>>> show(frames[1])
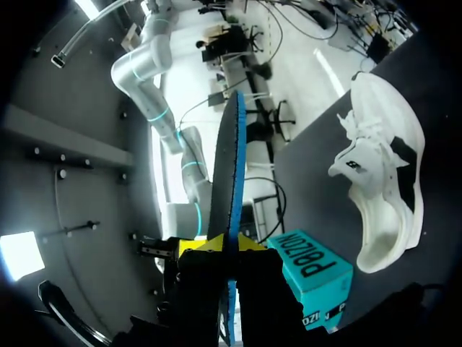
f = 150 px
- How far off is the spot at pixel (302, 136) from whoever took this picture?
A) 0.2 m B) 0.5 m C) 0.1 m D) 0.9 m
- B
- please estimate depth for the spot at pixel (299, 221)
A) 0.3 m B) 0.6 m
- B
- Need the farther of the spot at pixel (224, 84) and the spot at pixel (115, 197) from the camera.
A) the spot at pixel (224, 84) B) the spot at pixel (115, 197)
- A
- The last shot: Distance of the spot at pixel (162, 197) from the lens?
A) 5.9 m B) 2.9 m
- B
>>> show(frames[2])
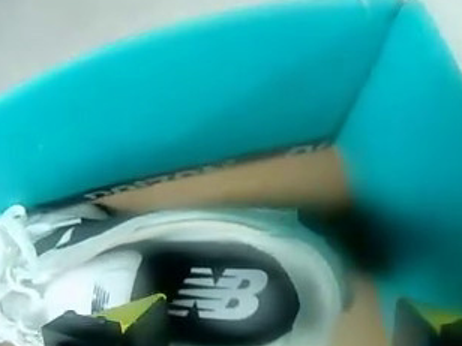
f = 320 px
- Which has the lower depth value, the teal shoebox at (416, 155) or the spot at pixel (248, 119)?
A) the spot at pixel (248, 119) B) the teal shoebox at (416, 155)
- B
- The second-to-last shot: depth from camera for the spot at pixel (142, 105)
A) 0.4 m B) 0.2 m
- A
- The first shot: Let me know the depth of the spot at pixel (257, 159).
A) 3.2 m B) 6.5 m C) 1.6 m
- A
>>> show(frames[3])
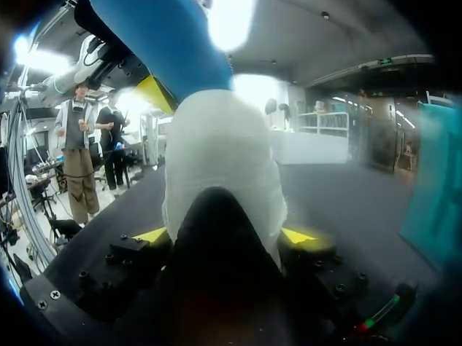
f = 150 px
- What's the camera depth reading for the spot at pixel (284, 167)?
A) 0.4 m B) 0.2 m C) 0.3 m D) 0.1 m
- A
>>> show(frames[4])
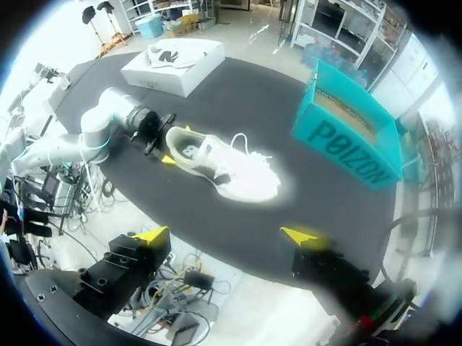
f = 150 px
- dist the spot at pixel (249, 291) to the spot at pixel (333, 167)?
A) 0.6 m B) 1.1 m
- B
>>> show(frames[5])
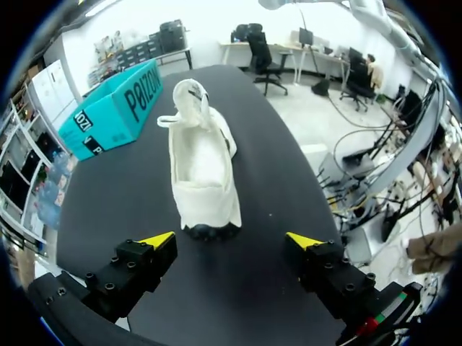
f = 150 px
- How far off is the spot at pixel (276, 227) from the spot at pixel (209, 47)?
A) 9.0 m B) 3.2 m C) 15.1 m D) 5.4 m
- B
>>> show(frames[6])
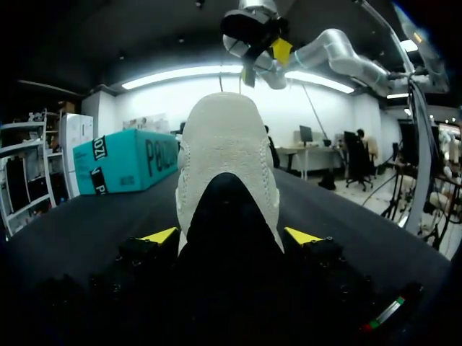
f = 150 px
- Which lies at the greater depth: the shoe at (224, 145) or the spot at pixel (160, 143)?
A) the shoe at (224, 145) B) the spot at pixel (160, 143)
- B
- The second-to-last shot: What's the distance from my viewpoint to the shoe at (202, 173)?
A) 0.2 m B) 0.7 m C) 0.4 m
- A
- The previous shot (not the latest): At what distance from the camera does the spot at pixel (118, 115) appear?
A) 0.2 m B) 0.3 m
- B
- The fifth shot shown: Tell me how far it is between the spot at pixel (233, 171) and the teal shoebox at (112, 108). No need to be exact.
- 0.3 m.
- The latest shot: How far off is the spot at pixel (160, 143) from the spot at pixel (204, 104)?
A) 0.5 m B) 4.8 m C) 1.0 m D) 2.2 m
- A
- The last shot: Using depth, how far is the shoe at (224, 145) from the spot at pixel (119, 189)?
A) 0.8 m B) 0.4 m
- B
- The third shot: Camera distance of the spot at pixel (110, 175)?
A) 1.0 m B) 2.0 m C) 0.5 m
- B
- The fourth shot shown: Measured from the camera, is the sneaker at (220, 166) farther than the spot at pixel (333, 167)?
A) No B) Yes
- A
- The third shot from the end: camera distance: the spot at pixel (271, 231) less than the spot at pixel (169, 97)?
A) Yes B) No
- A
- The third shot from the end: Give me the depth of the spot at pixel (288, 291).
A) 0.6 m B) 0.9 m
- B
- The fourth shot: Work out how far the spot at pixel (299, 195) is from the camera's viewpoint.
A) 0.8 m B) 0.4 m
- B
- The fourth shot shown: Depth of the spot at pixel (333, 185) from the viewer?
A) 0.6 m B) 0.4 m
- B
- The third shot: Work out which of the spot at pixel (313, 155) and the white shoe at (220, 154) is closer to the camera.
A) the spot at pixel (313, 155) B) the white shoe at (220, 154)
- B
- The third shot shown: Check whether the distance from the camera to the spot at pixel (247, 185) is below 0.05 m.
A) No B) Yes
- A
